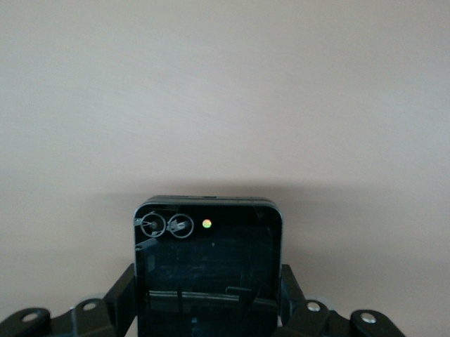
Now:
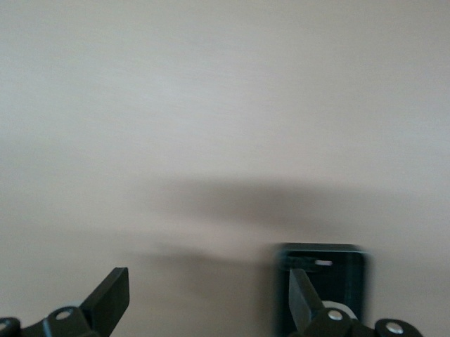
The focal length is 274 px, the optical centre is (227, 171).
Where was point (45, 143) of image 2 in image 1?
[37, 116]
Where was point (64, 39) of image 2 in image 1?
out of view
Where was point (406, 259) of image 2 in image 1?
[433, 211]
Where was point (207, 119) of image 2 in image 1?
[220, 77]
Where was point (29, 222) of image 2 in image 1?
[24, 208]
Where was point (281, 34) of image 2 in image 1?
out of view
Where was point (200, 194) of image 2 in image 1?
[217, 160]
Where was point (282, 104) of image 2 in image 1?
[297, 57]
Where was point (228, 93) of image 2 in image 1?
[240, 49]
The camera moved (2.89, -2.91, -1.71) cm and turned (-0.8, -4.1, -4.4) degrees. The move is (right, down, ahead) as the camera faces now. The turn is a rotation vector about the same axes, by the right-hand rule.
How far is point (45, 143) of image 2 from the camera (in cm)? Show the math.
Same point in image 1: (37, 116)
Lens distortion: small
Corrected for the turn = (37, 116) rotated by (0.8, 4.1, 4.4) degrees = (69, 101)
Parallax in y = 101 − 143 = -42 px
Pixels from centre = 101 − 171 = -70 px
Depth = (focal length × move down − pixels from centre × move ahead) / parallax = (274 × (-2.91) − (-70) × (-1.71)) / (-42) = (-797.34 − 119.7) / (-42) = -917.04 / (-42) = 21.8 cm
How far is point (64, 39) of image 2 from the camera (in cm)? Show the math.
Same point in image 1: out of view, so can't triangulate
Depth by eye ≈ 20.8 cm
